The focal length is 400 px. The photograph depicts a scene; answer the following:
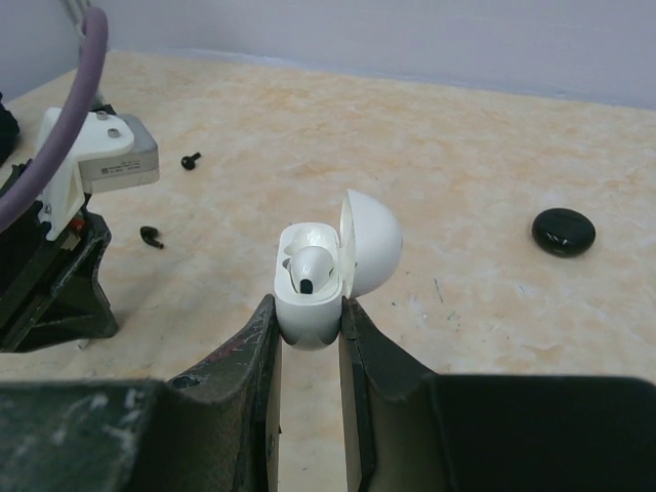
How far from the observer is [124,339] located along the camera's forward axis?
0.31 metres

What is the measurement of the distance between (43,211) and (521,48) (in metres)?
0.56

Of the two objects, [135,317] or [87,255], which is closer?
[87,255]

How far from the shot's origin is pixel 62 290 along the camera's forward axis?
0.801ft

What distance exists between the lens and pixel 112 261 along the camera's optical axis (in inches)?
14.71

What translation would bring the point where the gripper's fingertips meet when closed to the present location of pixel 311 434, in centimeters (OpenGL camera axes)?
(-0.7, -9.7, -10.4)

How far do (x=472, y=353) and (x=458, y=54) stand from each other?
0.44 meters

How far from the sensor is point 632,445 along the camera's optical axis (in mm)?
31

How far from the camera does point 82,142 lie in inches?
7.76

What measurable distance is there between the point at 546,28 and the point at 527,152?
0.566 ft

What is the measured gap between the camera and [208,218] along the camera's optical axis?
1.332 ft

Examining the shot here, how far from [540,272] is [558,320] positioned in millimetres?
47

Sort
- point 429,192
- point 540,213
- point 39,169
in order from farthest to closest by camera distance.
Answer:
1. point 429,192
2. point 540,213
3. point 39,169

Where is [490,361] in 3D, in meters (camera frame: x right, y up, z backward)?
(0.113, -0.078, -0.278)

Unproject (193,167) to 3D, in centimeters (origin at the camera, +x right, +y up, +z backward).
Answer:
(-15.8, 9.6, -47.1)

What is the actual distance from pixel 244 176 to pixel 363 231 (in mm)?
361

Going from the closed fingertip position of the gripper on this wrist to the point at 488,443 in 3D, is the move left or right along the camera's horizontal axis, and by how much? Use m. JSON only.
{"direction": "right", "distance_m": 0.017}

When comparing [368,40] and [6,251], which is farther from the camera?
[368,40]

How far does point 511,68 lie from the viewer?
0.53 m

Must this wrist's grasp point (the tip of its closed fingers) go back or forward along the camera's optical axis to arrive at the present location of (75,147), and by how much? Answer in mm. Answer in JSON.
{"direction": "forward", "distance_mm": 46}

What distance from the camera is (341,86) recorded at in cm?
59.5

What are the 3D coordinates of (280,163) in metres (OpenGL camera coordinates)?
(-0.055, 0.100, -0.466)

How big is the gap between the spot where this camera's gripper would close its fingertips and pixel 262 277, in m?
0.20

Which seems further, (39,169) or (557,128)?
(557,128)

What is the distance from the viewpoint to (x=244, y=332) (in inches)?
4.21

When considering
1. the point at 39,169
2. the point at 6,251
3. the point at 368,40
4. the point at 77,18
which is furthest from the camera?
the point at 77,18
